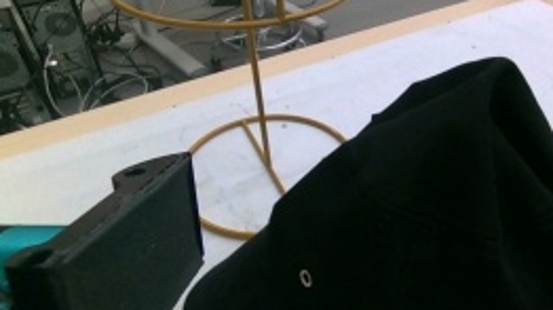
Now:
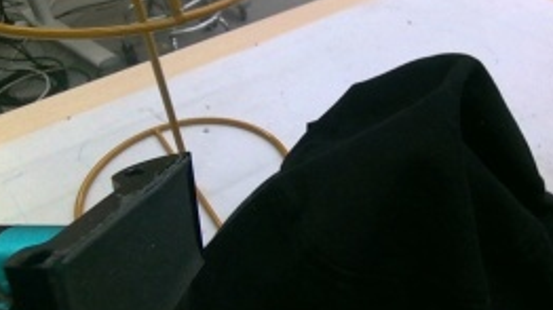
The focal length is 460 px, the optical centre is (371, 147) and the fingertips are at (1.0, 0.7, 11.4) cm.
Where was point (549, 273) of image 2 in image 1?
out of view
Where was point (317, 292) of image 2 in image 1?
[368, 228]
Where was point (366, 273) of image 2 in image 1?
[406, 215]
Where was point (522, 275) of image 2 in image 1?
[537, 242]
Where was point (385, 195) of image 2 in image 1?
[426, 156]
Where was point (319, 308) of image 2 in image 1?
[369, 242]
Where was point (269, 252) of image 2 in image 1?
[334, 198]
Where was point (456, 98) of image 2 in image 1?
[489, 84]
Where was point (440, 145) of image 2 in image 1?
[470, 120]
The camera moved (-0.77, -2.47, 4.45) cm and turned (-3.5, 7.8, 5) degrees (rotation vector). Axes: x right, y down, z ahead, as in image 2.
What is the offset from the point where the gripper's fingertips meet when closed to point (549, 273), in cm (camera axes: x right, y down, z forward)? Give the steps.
In image 1: out of view, so can't triangulate
Estimated depth: about 17.9 cm
Right of the camera = (x - centre x) * depth / focal length = (549 - 371) * 17.9 / 460 = 6.9 cm
Down from the camera = (y - centre y) * depth / focal length = (273 - 147) * 17.9 / 460 = 4.9 cm
From the fingertips = (right, down, depth) - fingertips = (6.9, 4.9, 17.9) - (1.0, 0.7, 11.4) = (5.9, 4.2, 6.5) cm
Is that point where the fingertips would close? no
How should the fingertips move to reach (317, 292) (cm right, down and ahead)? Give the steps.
In image 1: (368, 228)
Lens distortion: small
Corrected for the turn = (368, 228) rotated by (3.5, -7.8, -5) degrees = (311, 203)
Disparity in y = 203 - 292 = -89 px
Pixels from centre = 203 - 147 = 56 px
Depth = (focal length * move down - pixels from centre * move ahead) / disparity = (460 * (-2.47) - 56 * 4.45) / (-89) = (-1136.2 - 249.2) / (-89) = -1385.4 / (-89) = 15.6 cm
Right of the camera = (x - centre x) * depth / focal length = (317 - 371) * 15.6 / 460 = -1.8 cm
Down from the camera = (y - centre y) * depth / focal length = (292 - 147) * 15.6 / 460 = 4.9 cm
From the fingertips = (right, down, depth) - fingertips = (-1.8, 4.9, 15.6) - (1.0, 0.7, 11.4) = (-2.8, 4.2, 4.2) cm
Is that point where the fingertips would close? no
